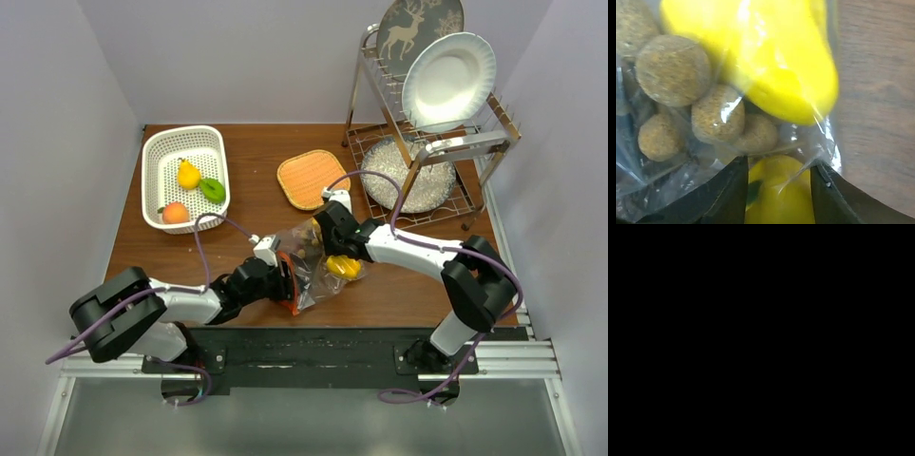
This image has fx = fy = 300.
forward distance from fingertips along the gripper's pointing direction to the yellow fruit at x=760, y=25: 3.2 cm
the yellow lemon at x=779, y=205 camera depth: 13.4 cm
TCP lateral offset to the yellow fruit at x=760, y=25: left by 0.7 cm
